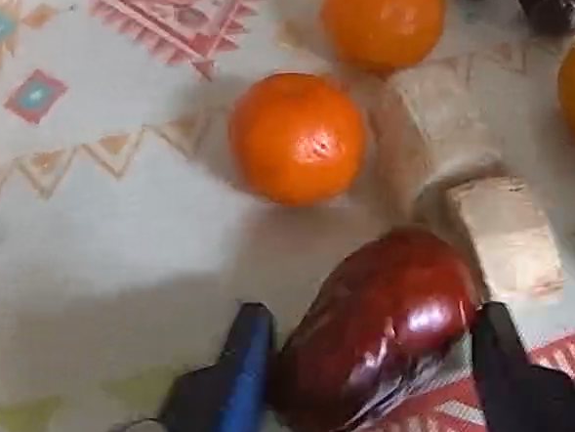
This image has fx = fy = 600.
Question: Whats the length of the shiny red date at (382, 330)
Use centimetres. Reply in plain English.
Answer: The actual length of the shiny red date at (382, 330) is close to 4.8 centimetres.

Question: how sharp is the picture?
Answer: a bit soft and blurry

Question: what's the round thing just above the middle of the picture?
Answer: it's an orange citrus fruit, like a mandarin.

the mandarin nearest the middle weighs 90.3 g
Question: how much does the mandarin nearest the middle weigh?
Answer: 90.3 g

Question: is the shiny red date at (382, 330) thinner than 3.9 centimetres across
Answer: yes

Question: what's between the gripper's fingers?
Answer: a shiny, dark red oval thing that looks like a date in clear plastic.

